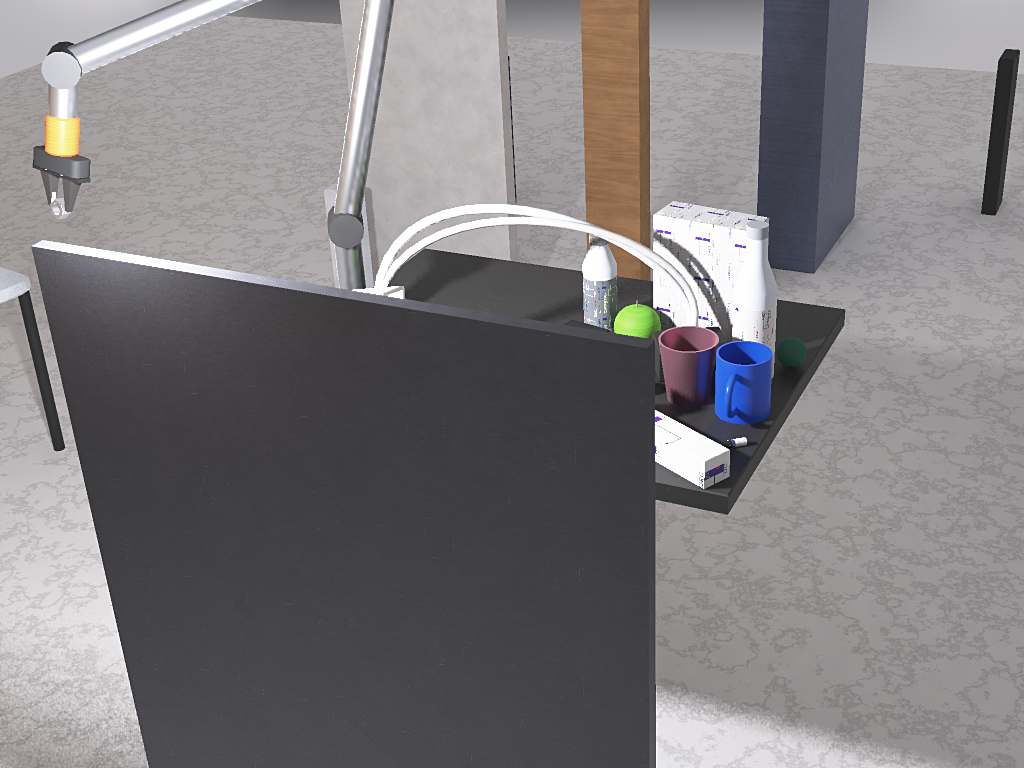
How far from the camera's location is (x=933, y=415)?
11.335 ft

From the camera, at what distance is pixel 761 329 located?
196.8cm

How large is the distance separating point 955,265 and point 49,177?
299.0 centimetres

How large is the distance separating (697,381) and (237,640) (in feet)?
2.31

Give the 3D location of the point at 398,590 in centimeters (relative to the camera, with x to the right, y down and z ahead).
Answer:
(-13.3, 24.2, 165.2)

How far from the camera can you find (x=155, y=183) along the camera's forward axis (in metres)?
5.25

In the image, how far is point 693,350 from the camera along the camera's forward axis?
198.4 cm

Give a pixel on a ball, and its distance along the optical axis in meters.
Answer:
(791, 352), 2.021 meters

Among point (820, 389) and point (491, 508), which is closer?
point (491, 508)

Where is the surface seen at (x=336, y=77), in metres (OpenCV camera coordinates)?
(-0.798, -1.393, 6.410)

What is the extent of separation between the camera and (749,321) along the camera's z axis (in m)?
1.96

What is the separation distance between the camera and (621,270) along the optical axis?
3889 mm

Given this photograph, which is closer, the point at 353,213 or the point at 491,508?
the point at 491,508

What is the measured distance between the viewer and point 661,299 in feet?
6.94

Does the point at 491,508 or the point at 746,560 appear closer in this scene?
the point at 491,508

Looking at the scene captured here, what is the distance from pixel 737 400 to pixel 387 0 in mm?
725

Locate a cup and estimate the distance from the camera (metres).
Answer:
(688, 364), 1.915 metres

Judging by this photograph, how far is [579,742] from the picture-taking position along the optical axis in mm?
1632

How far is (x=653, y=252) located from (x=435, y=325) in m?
0.63
